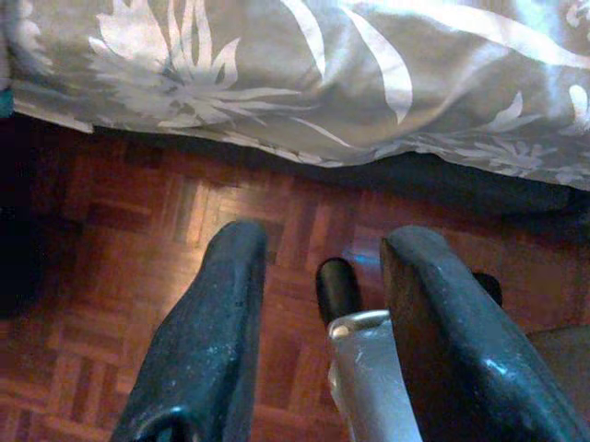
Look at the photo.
Prompt: how much behind the point at (x=300, y=124) is the point at (x=292, y=225)
(A) 14.1 inches
(B) 9.8 inches
(C) 6.8 inches
Response: (A) 14.1 inches

Prompt: What is the distance between the camera and the point at (x=87, y=196)?
(A) 130.9 inches
(B) 28.5 inches
(C) 61.0 inches
Response: (B) 28.5 inches

Prompt: Tell me if the point at (x=344, y=112) is nearer to the camera than 30 inches.
(A) Yes
(B) No
Response: (A) Yes

Prompt: Depth check: is the parquet floor at pixel (x=112, y=276) in front of the point at (x=16, y=32) from the camera's point of view?
(A) Yes
(B) No
Response: (B) No

Prompt: the depth at the point at (x=61, y=375)?
(A) 55.3 inches
(B) 27.9 inches
Response: (B) 27.9 inches

Prompt: how far between the point at (x=314, y=412) and the parquet floor at pixel (x=112, y=276)
(A) 27.8 inches
(B) 11.7 inches
(C) 18.1 inches
(D) 42.8 inches
Response: (C) 18.1 inches

Prompt: i need the depth for the point at (x=314, y=412)
(A) 18.0 inches
(B) 12.4 inches
(C) 8.5 inches
(D) 26.3 inches
Response: (D) 26.3 inches

Prompt: What's the straight distance from the point at (x=344, y=112) over to the point at (x=61, y=375)?
(A) 29.6 inches
(B) 14.4 inches
Response: (A) 29.6 inches

